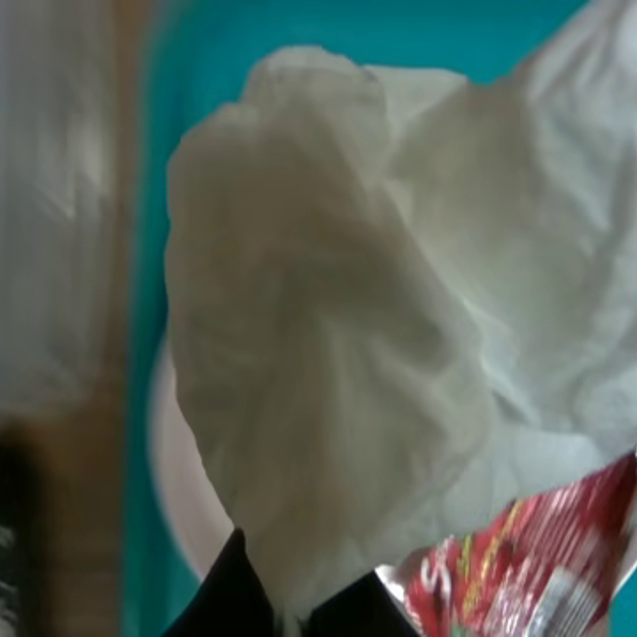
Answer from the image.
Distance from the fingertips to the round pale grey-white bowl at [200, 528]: 119 mm.
